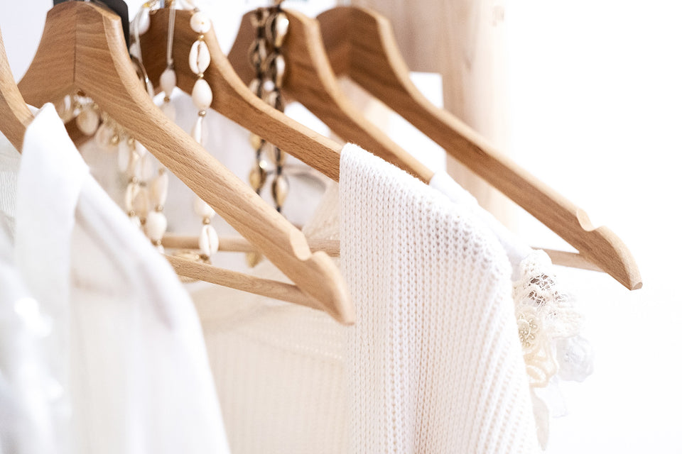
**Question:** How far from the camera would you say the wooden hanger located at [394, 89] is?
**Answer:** Approximately 53.5 centimeters.

